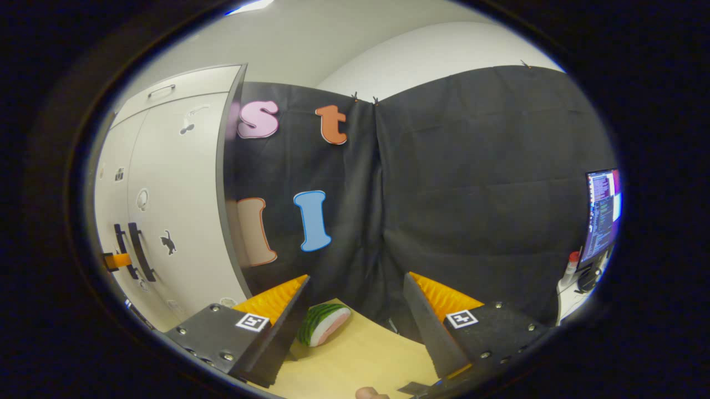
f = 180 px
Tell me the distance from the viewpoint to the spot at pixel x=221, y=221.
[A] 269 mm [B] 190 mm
A
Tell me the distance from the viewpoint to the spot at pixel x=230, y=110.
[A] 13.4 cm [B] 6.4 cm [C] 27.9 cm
C
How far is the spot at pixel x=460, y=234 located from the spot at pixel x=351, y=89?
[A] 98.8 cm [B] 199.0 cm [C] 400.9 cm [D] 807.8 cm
B
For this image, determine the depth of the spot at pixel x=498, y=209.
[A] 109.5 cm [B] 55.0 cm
B
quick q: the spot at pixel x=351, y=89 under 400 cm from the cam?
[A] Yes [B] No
A
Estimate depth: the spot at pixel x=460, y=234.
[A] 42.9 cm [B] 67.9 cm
B
